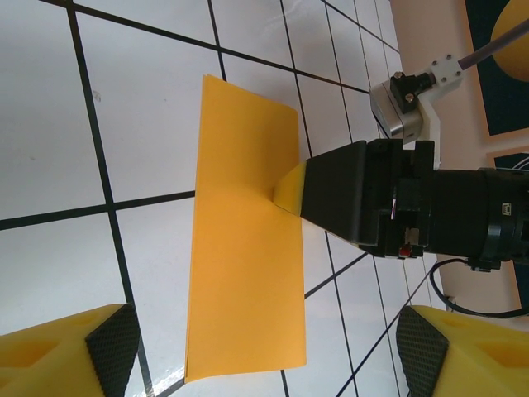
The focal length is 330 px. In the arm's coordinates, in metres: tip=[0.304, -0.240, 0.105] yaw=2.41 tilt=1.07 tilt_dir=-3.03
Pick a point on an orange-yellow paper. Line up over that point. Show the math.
Orange-yellow paper: at (246, 305)
Spot straight below the gripper: (109, 305)
Offset right in the image ≈ 0.095 m
Offset up in the image ≈ -0.004 m
Image right, in the arm's axes = (cos(yaw), sin(yaw)) = (cos(2.41), sin(2.41)) = (-0.744, 0.668)
Image up, in the arm's axes = (-sin(yaw), cos(yaw)) = (-0.668, -0.744)
Move = offset right × image right + offset up × image up = 0.095 × (-0.744, 0.668) + (-0.004) × (-0.668, -0.744) = (-0.068, 0.066) m
New position = tip + move = (0.304, -0.240) + (-0.068, 0.066) = (0.236, -0.174) m
Length of the move = √((-0.068)² + 0.066²) = 0.095 m
Lined up before moving (within 0.02 m)? 0.095 ≥ 0.02, so no
